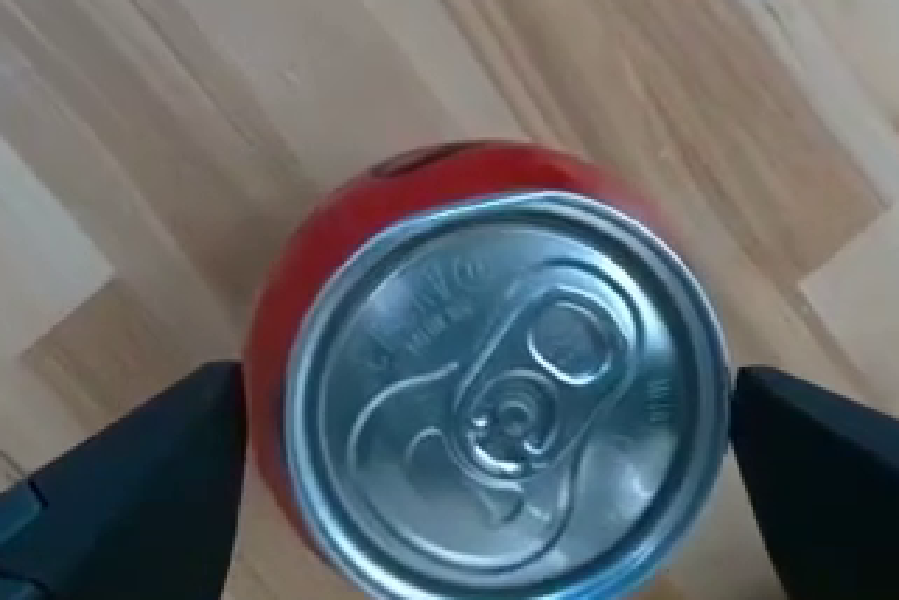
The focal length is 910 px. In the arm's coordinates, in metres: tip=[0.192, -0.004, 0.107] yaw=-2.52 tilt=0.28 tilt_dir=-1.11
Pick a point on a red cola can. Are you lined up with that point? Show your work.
Red cola can: pixel (485, 354)
Spot straight below the gripper: (512, 399)
Offset right in the picture: about -0.004 m
Offset up in the picture: about 0.005 m
Picture right, in the arm's axes = (cos(yaw), sin(yaw)) = (cos(-2.52), sin(-2.52)) = (-0.813, -0.582)
Picture up, in the arm's axes = (-sin(yaw), cos(yaw)) = (0.582, -0.813)
Move = offset right * picture right + offset up * picture up = -0.004 * (-0.813, -0.582) + 0.005 * (0.582, -0.813) = (0.006, -0.002) m
New position = tip + move = (0.192, -0.004) + (0.006, -0.002) = (0.198, -0.006) m
Length of the move = sqrt(0.006^2 + (-0.002)^2) = 0.006 m
Lined up (within 0.02 m)? 0.006 < 0.02, so yes
